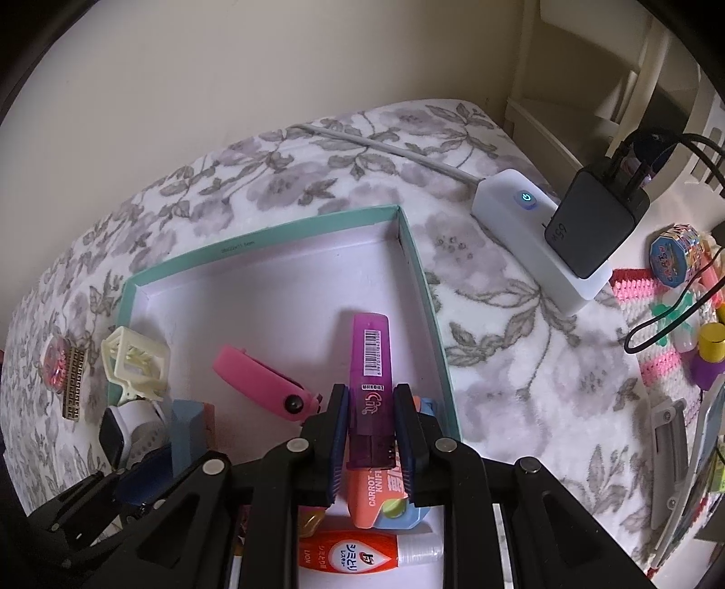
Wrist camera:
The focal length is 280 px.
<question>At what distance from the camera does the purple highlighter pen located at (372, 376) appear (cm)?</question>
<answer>12.5 cm</answer>
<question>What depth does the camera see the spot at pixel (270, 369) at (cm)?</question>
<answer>12.2 cm</answer>
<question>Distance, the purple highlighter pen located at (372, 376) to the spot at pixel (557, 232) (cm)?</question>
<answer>13.9 cm</answer>
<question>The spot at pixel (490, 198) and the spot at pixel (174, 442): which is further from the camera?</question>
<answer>the spot at pixel (490, 198)</answer>
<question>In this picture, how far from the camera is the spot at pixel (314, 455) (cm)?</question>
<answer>7.8 cm</answer>
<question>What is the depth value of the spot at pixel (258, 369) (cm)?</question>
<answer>11.3 cm</answer>
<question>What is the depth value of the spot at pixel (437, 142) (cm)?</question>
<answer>23.8 cm</answer>
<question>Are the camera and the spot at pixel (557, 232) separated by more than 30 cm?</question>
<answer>no</answer>
